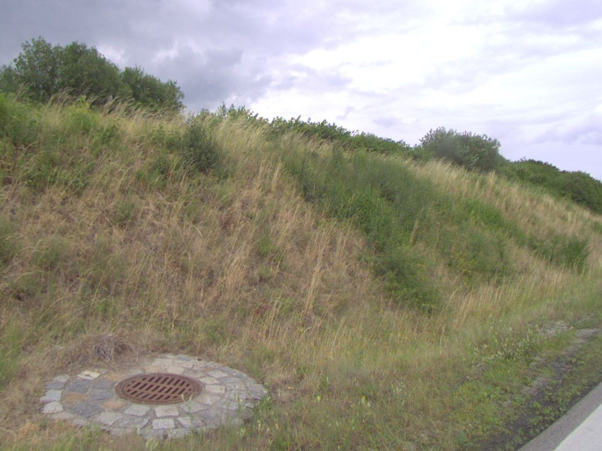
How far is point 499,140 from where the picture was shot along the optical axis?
2225 inches

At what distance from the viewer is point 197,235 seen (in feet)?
28.1

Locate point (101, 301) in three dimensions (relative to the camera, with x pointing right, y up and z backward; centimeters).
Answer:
(-245, -91, -599)

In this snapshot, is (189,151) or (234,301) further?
(189,151)

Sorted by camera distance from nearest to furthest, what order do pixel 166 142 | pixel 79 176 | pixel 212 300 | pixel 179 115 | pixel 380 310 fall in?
pixel 212 300
pixel 79 176
pixel 380 310
pixel 166 142
pixel 179 115

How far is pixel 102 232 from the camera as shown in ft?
23.8

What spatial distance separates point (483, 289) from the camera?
12.6 m

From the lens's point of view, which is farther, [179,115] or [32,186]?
[179,115]

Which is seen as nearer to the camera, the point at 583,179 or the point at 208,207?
the point at 208,207

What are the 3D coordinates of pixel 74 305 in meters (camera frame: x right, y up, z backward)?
(-2.68, -0.92, -5.71)

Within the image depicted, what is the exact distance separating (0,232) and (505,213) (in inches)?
865

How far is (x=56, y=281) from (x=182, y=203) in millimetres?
3479

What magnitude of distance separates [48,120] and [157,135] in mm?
2356

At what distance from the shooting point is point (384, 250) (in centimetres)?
1211

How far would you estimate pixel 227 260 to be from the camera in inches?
322

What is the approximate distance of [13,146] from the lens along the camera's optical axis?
786 centimetres

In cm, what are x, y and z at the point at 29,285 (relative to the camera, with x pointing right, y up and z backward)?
(-319, -69, -562)

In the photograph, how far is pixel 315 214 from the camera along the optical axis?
1173 centimetres

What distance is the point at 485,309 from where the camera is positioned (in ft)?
35.8

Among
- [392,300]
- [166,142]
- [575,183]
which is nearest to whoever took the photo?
[392,300]

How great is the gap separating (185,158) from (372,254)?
4352 mm

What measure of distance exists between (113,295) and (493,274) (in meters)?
10.6

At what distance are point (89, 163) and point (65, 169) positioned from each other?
71 centimetres
